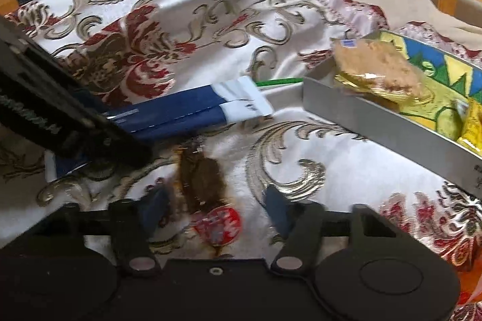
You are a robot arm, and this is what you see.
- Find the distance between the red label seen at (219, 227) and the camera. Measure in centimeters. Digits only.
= 14.4
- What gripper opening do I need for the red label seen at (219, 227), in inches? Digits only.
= 1.1
